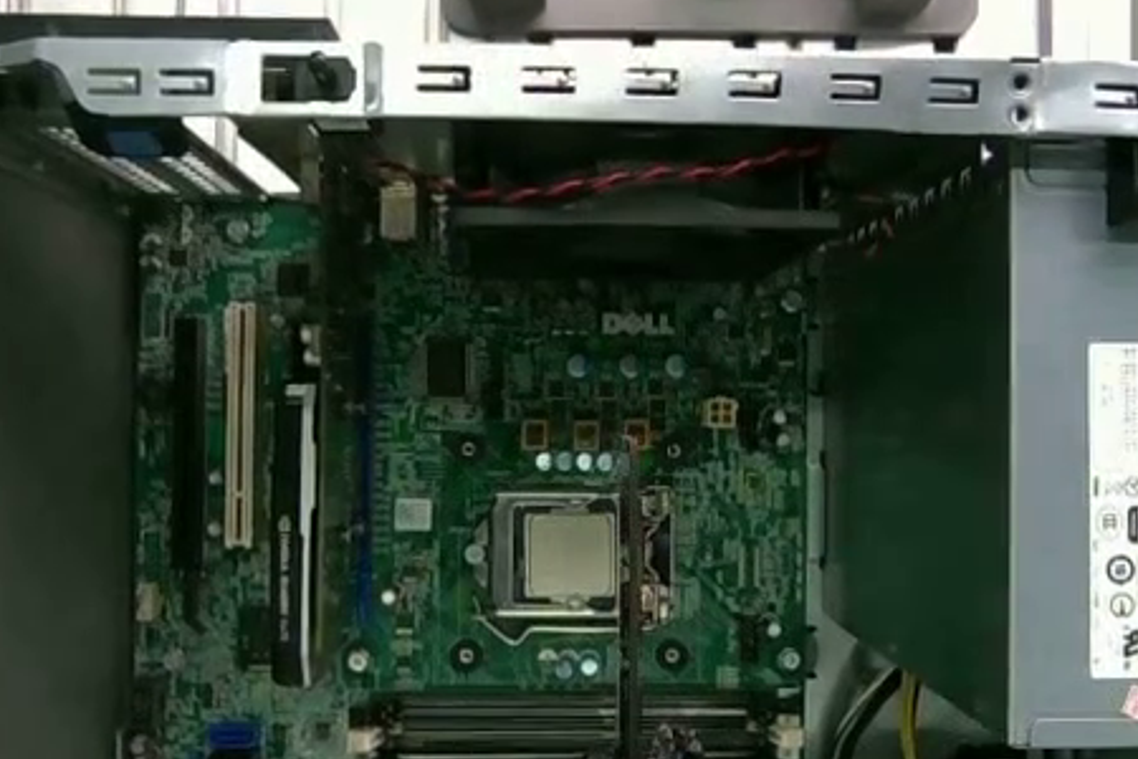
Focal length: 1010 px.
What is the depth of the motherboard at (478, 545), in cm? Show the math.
Actual size ≈ 24.3 cm
Edge pixels: (136, 539), (804, 552)
Size in the image = sqrt((804 - 136)^2 + (552 - 539)^2) = 668 px
Distance = focal length * actual size / size in the image = 1010 * 24.3 / 668 = 36.7 cm
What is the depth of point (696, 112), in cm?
21.3
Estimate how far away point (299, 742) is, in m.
0.360
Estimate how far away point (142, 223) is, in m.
0.362
